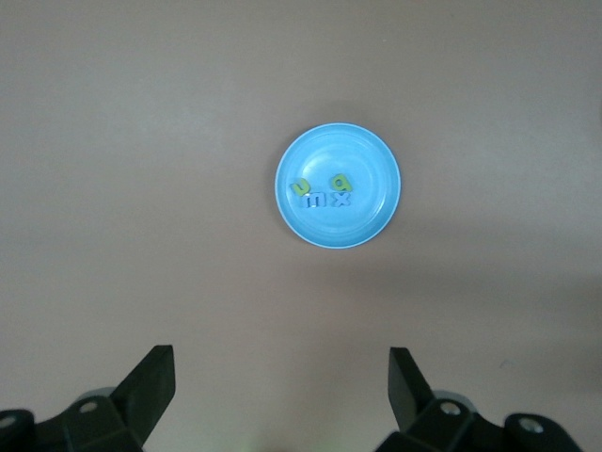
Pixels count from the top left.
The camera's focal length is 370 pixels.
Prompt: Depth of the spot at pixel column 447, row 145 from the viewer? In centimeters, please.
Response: 59.7 cm

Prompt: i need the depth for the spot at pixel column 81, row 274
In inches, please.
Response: 24.8 in

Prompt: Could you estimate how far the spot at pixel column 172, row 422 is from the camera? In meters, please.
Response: 0.683 m

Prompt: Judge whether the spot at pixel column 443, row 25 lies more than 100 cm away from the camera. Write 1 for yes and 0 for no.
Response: 0

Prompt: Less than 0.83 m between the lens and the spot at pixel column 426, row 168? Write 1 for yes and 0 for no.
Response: 1

